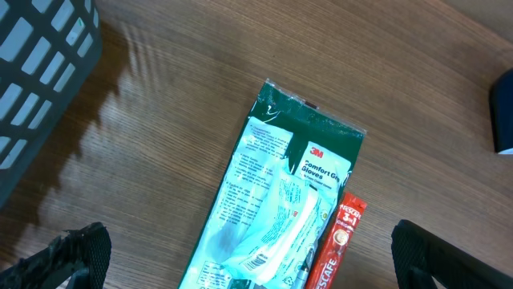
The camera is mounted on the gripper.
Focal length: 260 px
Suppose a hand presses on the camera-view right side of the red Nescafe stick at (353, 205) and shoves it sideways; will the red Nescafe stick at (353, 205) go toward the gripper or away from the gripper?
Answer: Toward the gripper.
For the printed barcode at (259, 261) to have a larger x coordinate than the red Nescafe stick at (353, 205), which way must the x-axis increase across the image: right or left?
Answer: Left.
